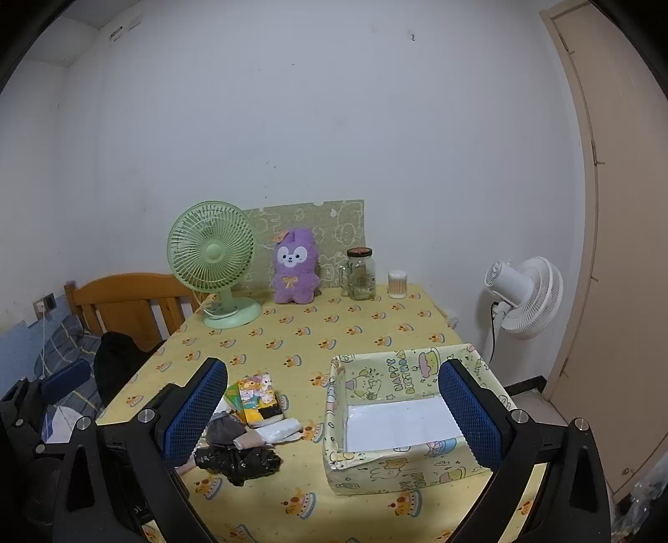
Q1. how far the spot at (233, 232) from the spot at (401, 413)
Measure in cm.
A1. about 49.3 cm

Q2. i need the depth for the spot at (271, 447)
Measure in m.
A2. about 0.290 m

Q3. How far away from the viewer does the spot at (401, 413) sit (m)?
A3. about 0.318 m

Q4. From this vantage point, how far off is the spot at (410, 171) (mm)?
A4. about 721 mm

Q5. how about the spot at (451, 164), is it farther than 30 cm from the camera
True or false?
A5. true

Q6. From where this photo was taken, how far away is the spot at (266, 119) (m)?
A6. about 0.657 m

